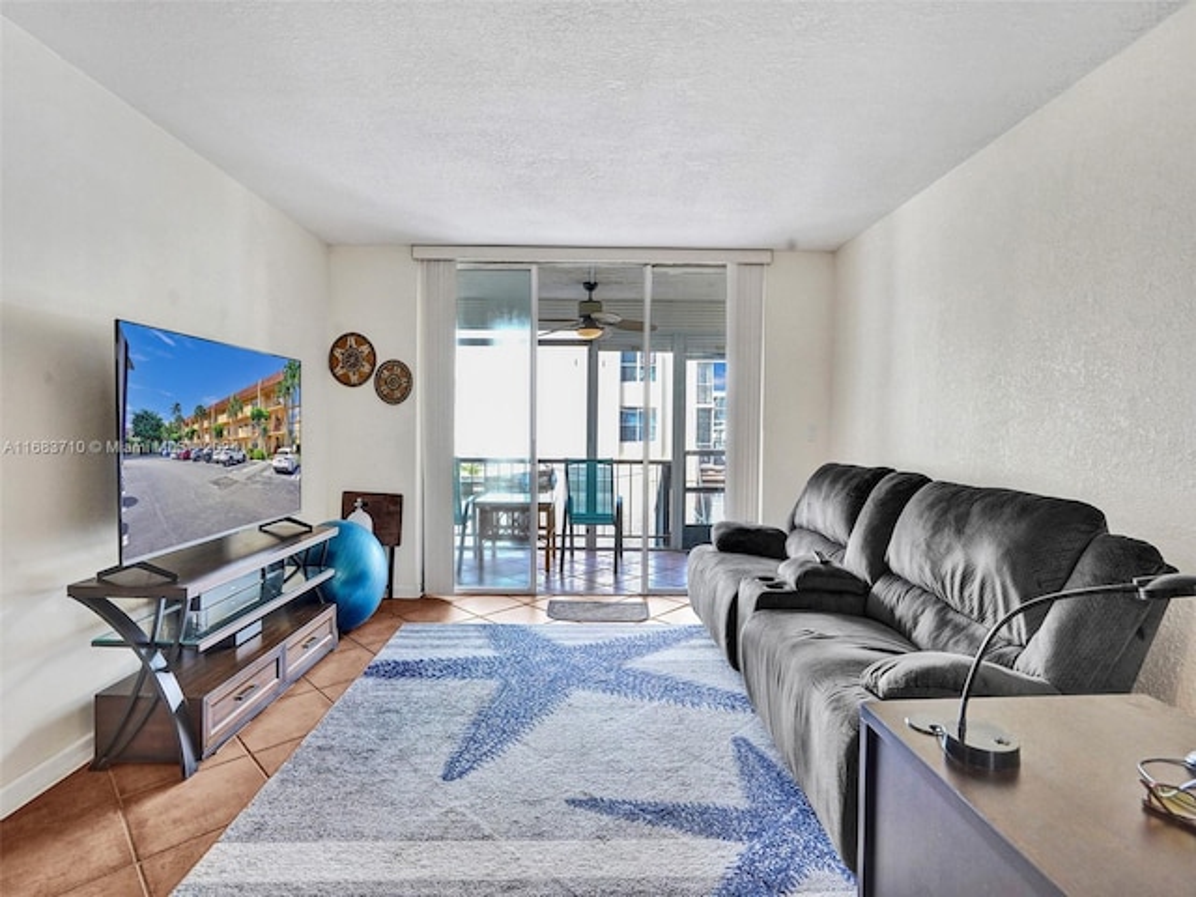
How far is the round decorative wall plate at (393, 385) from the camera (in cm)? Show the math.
Edge pixels: (393, 358), (393, 406)
Actual size ≈ 32.9 cm
Apparent size = 406 − 358 = 48 px
Focal length ≈ 670 px
Distance from the camera = focal length × actual size ÷ apparent size = 670 × 32.9 ÷ 48 = 459.2 cm
